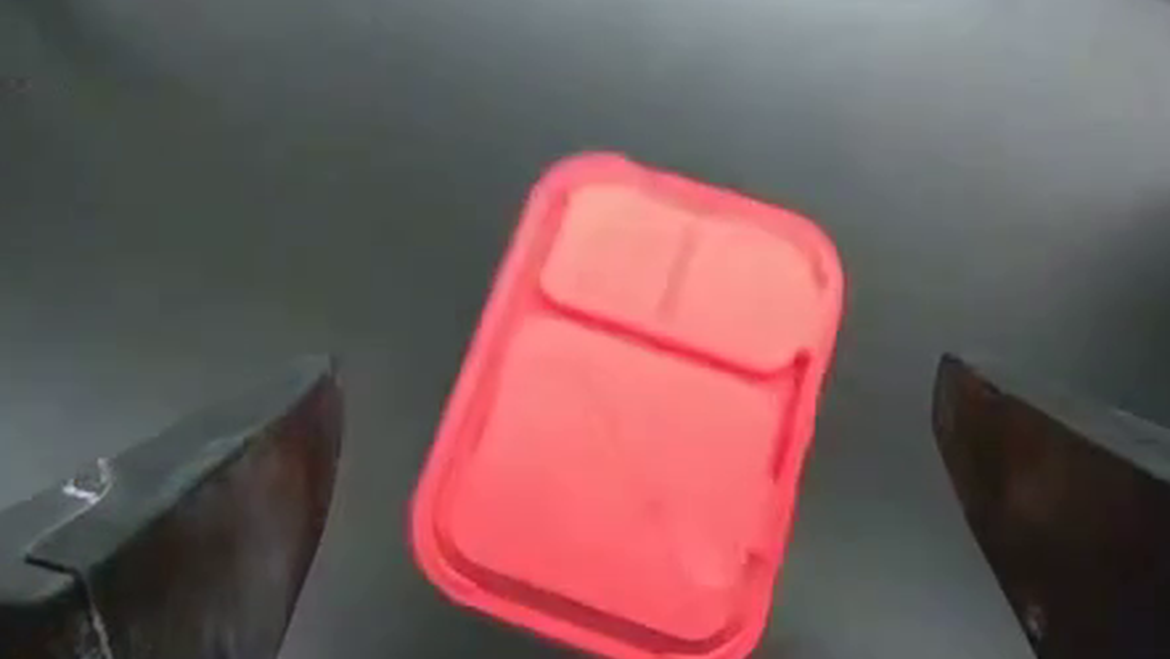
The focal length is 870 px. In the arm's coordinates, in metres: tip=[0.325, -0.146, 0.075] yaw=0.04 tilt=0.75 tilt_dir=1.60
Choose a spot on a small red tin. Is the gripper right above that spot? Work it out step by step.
Small red tin: pixel (631, 408)
Where the gripper would land: (653, 409)
Offset right in the image ≈ -0.003 m
Offset up in the image ≈ 0.000 m
Image right, in the arm's axes = (cos(yaw), sin(yaw)) = (cos(0.04), sin(0.04)) = (0.999, 0.040)
Image up, in the arm's axes = (-sin(yaw), cos(yaw)) = (-0.040, 0.999)
Move = offset right × image right + offset up × image up = -0.003 × (0.999, 0.040) + 0.000 × (-0.040, 0.999) = (-0.003, 0.000) m
Goal = tip + move = (0.325, -0.146) + (-0.003, 0.000) = (0.322, -0.146) m
Length of the move = √((-0.003)² + 0.000²) = 0.003 m
Lined up (within 0.02 m)? 0.003 < 0.02, so yes
